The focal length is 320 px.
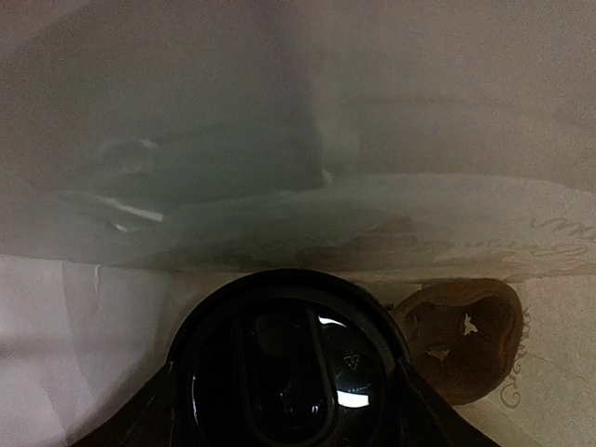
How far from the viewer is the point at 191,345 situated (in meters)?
0.088

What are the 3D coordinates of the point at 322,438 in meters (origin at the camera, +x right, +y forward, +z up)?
(0.007, 0.077, -0.062)

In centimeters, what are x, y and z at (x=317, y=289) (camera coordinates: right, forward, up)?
(0.6, 9.6, -2.0)

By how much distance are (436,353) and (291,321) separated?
0.146 m

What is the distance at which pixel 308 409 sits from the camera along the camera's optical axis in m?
0.083

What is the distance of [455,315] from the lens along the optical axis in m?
0.189

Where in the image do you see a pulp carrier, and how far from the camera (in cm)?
(456, 341), 18.8 cm

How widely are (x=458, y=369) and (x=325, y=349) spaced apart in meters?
0.149

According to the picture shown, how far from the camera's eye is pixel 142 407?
0.063 meters

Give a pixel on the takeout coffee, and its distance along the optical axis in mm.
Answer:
(293, 359), 90 mm

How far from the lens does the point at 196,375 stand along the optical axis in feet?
0.280

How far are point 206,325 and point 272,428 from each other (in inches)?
1.46

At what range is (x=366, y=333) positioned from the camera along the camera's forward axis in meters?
0.091

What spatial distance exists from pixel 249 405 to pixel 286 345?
0.022m

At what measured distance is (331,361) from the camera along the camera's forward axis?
0.090 meters

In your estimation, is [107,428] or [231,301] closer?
[107,428]

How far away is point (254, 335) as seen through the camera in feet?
0.307

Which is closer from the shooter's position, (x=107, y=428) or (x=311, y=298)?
(x=107, y=428)
